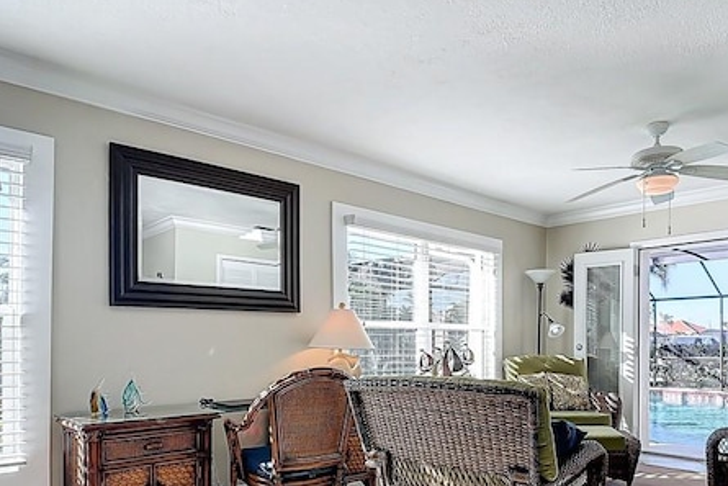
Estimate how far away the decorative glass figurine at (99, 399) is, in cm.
300.2
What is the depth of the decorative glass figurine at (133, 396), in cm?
311.1
